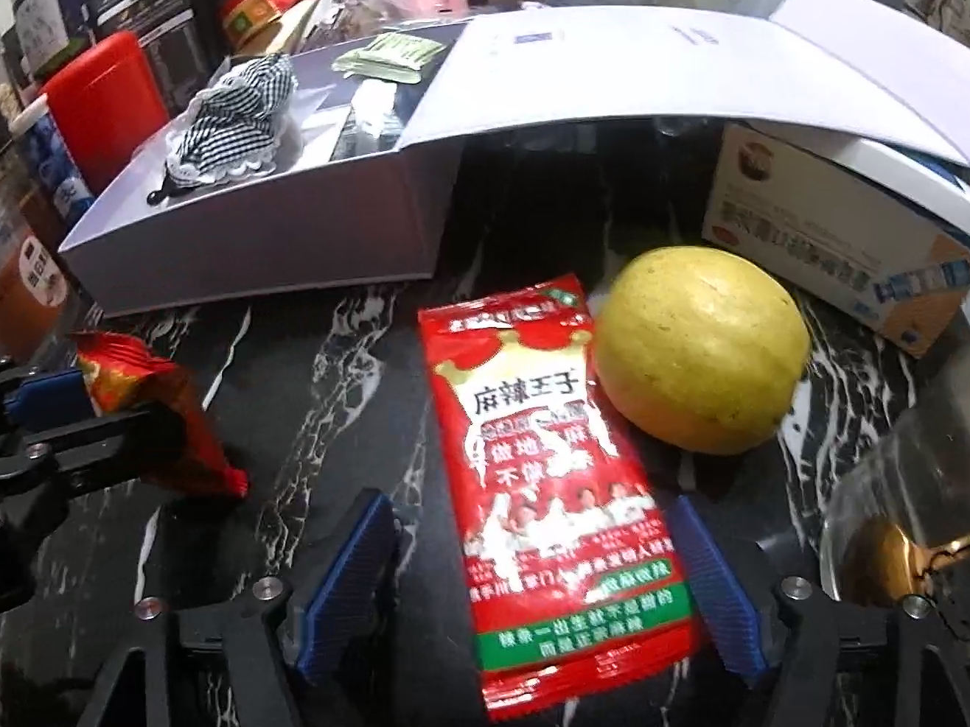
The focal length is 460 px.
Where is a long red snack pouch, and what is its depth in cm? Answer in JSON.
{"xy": [576, 588], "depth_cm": 10.2}
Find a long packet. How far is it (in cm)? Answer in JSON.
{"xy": [142, 378], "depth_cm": 8.5}
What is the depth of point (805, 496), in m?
0.121
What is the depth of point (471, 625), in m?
0.106
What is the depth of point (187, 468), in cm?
10.8
